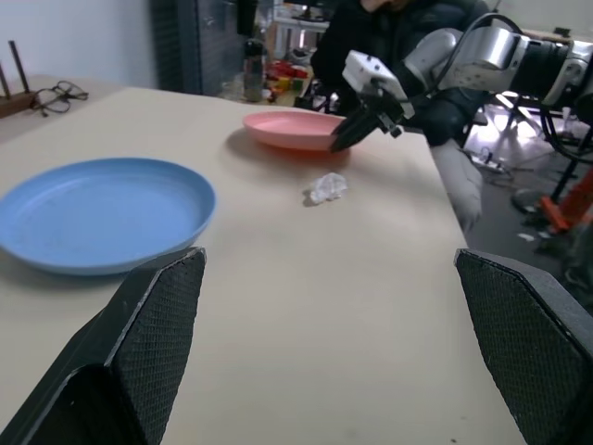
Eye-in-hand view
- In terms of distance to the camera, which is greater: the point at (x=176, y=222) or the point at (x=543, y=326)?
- The point at (x=176, y=222)
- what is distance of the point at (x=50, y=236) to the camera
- 32.1 centimetres
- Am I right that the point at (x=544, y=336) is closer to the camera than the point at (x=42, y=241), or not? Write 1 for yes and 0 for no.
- 1
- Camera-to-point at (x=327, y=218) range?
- 41.3 centimetres
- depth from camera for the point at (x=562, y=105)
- 41.9 centimetres
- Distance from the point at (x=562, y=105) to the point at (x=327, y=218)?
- 30.6 centimetres
